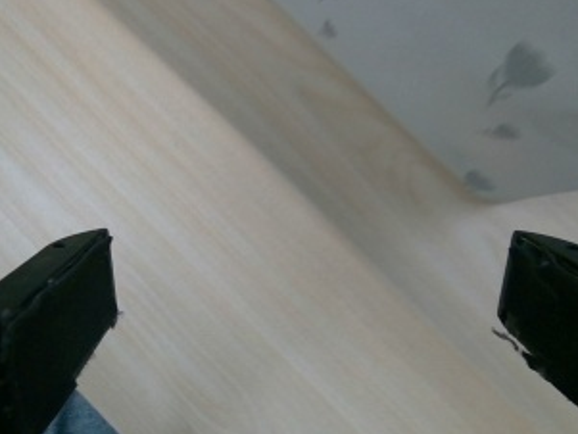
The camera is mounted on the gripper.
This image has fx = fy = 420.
Need depth of pixel <358, 56> from the camera. Give it in inches. Answer in JSON.
=> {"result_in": 9.8}
What is the distance between the camera and pixel <217, 419> in inches? Answer in JSON.
=> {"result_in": 10.2}
For this image, determine the depth of pixel <335, 292>. Give it in inches. Answer in JSON.
=> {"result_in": 10.7}
